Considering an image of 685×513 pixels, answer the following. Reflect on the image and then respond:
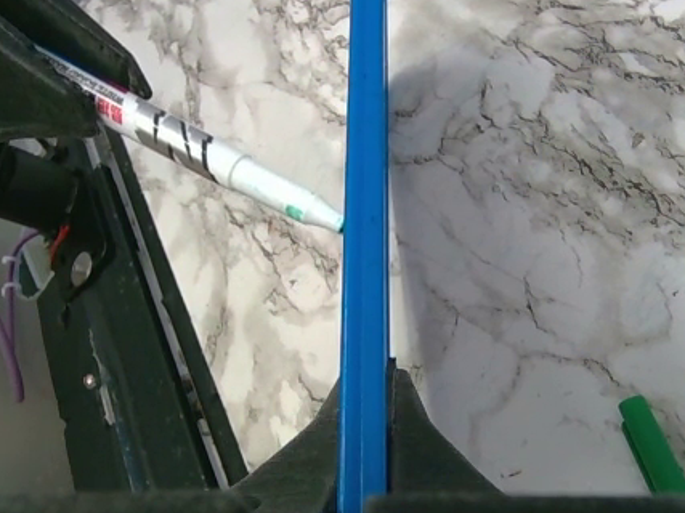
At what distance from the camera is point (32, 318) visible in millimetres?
595

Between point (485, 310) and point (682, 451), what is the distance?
106mm

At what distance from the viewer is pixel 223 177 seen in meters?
0.151

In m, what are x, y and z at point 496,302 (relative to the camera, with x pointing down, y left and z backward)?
(0.022, -0.073, -0.292)

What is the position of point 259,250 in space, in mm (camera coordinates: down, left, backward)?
(-3, 53, -416)

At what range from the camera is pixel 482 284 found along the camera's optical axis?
0.985 ft

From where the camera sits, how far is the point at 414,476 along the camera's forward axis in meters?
0.082

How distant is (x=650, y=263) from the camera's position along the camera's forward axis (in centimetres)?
25.0

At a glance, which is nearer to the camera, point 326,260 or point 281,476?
point 281,476

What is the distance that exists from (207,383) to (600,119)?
283 millimetres

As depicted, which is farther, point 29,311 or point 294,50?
point 29,311

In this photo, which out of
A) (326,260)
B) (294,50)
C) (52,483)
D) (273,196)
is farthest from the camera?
(52,483)

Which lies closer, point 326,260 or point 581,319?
point 581,319

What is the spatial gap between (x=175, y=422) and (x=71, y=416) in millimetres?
135

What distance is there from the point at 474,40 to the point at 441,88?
0.101 ft

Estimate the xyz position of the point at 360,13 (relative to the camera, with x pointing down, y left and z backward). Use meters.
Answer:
(-0.041, -0.003, -0.110)

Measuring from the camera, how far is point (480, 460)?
0.274 metres

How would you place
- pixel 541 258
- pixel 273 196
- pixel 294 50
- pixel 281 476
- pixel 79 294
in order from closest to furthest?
pixel 281 476, pixel 273 196, pixel 541 258, pixel 294 50, pixel 79 294

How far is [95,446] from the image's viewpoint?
47.1cm

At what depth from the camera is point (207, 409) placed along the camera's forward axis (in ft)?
1.330

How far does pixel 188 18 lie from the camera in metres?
0.563

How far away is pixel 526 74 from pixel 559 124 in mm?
37

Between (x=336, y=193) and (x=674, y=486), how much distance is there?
244mm
